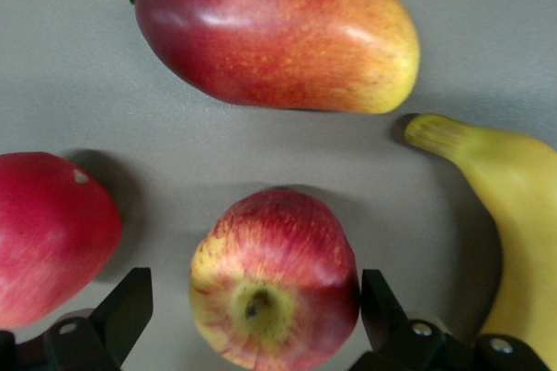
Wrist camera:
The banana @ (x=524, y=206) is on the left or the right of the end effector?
The banana @ (x=524, y=206)? right.
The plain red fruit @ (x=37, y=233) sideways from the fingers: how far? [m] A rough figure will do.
Should be 0.09 m left.
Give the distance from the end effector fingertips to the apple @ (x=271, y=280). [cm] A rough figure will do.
The apple @ (x=271, y=280) is 4 cm away.
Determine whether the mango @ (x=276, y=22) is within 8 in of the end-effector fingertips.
Yes.
